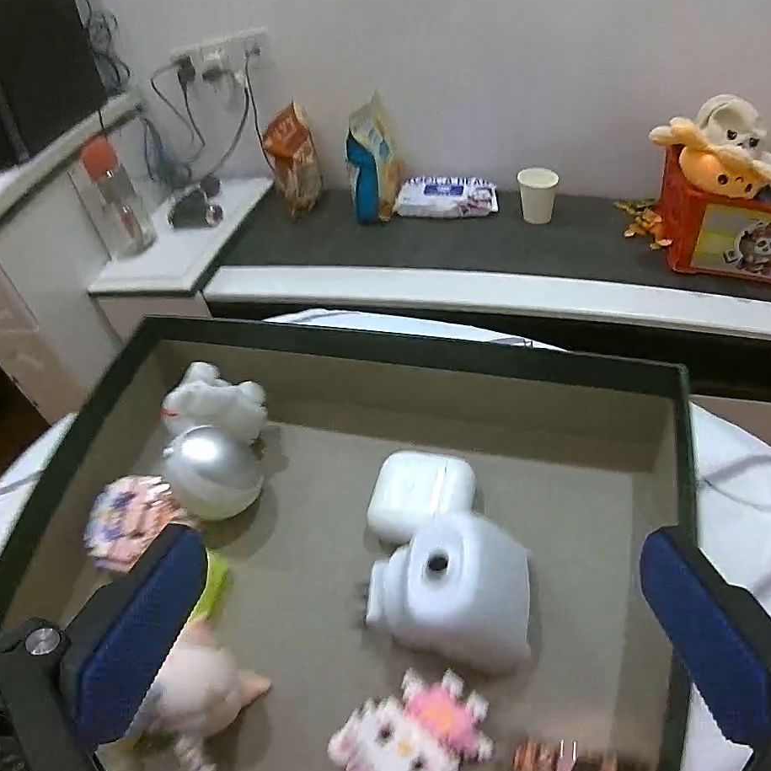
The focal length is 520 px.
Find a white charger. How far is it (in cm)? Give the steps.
Location: (418, 489)
Edge pixels: (374, 492), (470, 508)
Apparent span = √((470 − 374)² + (508 − 492)²) = 97 px
Physical span ≈ 4.1 cm
Depth = focal length × physical span ÷ apparent span = 520 × 4.1 ÷ 97 = 22.0 cm
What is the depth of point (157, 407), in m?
0.28
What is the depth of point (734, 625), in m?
0.07
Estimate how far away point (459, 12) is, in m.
0.74
